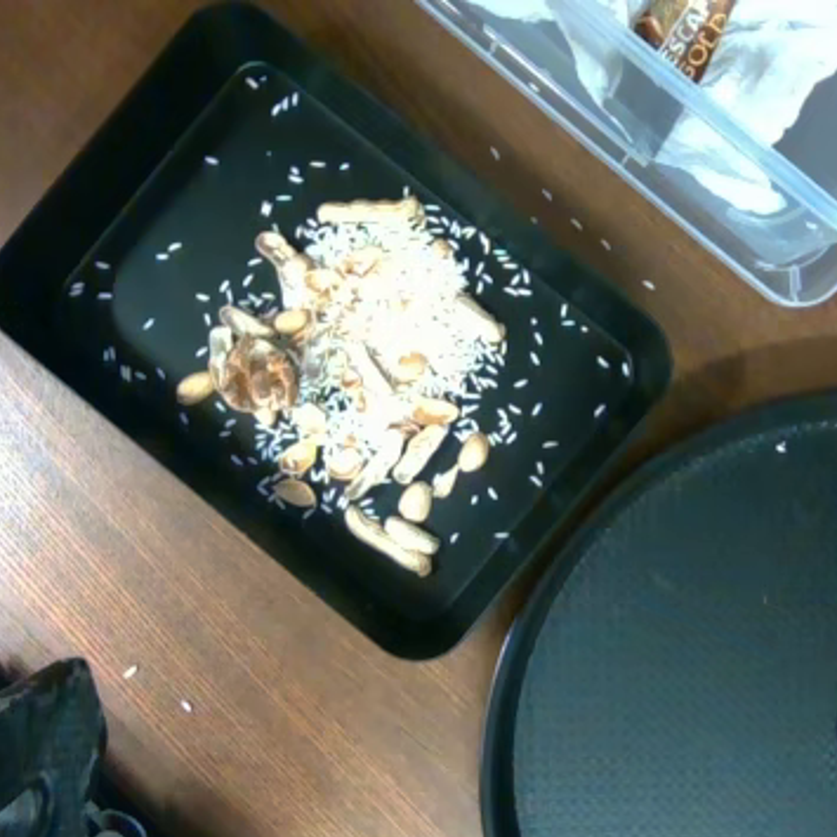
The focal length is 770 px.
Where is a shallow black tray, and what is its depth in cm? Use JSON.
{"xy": [189, 154], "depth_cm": 38.0}
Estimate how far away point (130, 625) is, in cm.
37.8
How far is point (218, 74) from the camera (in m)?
0.374
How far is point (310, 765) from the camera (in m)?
0.376
